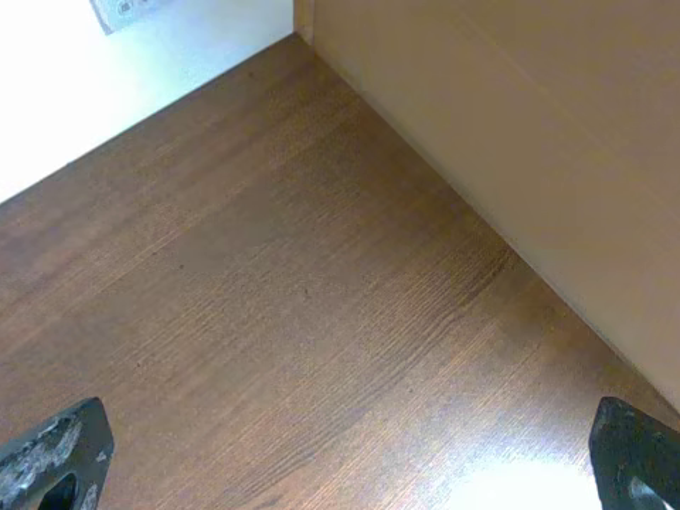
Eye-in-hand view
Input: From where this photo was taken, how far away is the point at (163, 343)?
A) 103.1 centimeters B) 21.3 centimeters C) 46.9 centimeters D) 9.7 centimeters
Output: C) 46.9 centimeters
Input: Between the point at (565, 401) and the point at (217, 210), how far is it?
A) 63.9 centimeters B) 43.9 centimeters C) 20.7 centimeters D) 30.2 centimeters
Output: B) 43.9 centimeters
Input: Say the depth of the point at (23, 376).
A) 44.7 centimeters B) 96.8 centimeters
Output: A) 44.7 centimeters
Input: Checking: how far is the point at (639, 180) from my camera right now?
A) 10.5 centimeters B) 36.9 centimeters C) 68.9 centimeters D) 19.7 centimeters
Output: B) 36.9 centimeters
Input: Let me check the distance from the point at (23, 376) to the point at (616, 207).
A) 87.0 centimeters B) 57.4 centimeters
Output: B) 57.4 centimeters
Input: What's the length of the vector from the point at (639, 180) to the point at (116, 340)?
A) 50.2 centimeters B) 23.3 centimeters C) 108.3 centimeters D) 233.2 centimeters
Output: A) 50.2 centimeters
